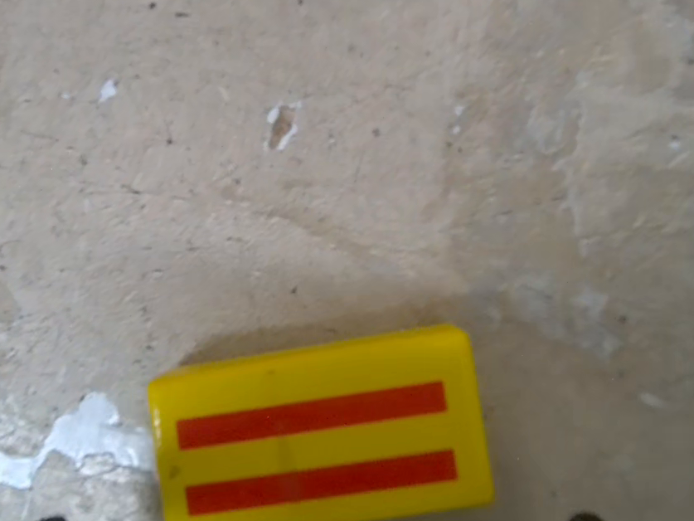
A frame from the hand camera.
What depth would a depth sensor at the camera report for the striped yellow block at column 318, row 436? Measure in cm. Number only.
9.9
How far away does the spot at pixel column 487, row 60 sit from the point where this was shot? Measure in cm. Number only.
11.3
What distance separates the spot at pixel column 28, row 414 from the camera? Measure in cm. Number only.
11.4
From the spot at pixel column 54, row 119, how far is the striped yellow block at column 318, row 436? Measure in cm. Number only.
8.2
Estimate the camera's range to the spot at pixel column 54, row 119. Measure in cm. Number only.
11.5
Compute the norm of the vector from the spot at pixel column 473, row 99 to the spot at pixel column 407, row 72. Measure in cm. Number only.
1.4
